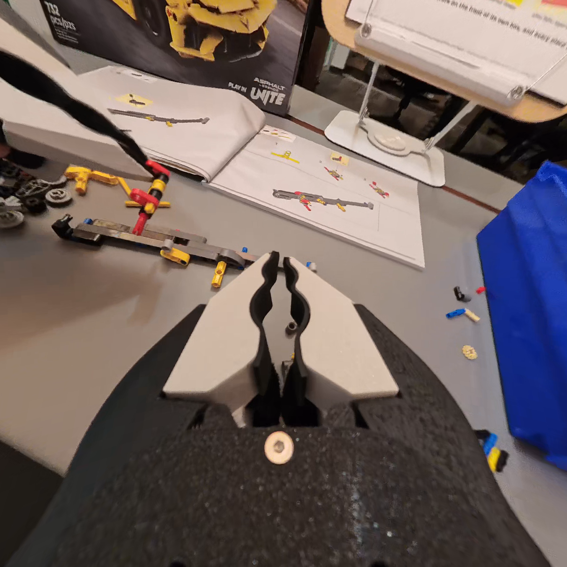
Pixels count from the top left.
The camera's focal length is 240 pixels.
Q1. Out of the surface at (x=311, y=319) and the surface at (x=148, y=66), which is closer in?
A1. The surface at (x=311, y=319)

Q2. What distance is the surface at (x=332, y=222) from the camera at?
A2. 11.1 in

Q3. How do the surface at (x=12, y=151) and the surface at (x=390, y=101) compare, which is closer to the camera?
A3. The surface at (x=12, y=151)

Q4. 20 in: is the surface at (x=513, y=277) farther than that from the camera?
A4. No

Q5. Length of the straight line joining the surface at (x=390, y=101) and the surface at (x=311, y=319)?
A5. 145.2 in

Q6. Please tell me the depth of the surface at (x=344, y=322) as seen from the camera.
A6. 3.4 in

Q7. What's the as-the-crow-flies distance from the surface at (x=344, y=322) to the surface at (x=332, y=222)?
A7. 8.6 in

